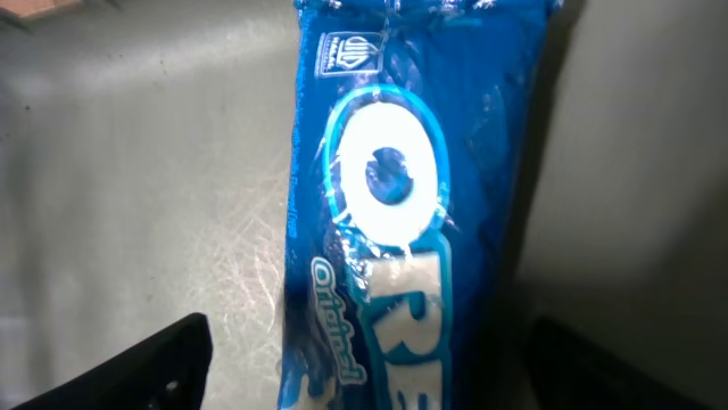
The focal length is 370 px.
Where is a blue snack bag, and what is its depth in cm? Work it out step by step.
Position in the image: (415, 79)
Edges: (288, 198), (509, 208)
Size in pixels = √((509 − 288)² + (208 − 198)²) = 221 px
Actual size ≈ 4.6 cm
Depth = focal length × actual size ÷ size in pixels = 370 × 4.6 ÷ 221 = 7.7 cm
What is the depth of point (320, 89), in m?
0.08
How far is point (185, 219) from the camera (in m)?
0.12
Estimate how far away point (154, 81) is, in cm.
12.0
